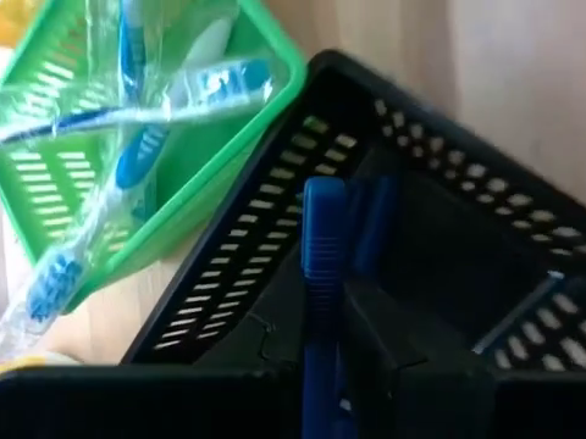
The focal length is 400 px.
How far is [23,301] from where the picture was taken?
0.552 feet

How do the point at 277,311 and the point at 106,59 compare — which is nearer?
the point at 277,311

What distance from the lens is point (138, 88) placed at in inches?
6.93

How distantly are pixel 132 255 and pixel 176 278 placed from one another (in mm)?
26

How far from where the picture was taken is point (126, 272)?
19.2cm

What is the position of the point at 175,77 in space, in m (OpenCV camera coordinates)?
(-0.051, -0.061, 0.168)

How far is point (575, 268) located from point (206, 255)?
0.135 metres

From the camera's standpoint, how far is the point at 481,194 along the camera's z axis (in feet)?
0.480

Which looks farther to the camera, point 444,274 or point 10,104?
point 10,104

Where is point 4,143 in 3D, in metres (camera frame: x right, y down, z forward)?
(-0.140, -0.037, 0.186)

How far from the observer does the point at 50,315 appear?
0.169 metres

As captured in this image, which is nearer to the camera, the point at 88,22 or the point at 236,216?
the point at 236,216

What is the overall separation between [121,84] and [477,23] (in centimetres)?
15.6

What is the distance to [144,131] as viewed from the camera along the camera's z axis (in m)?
0.184

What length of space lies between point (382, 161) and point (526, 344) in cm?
9.3

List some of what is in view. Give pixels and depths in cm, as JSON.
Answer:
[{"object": "black basket", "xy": [475, 244], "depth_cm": 16.2}, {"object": "blue-handled razor", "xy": [324, 232], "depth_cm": 9.7}]

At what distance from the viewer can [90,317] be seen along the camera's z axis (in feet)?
0.880

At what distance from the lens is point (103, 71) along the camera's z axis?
0.598ft
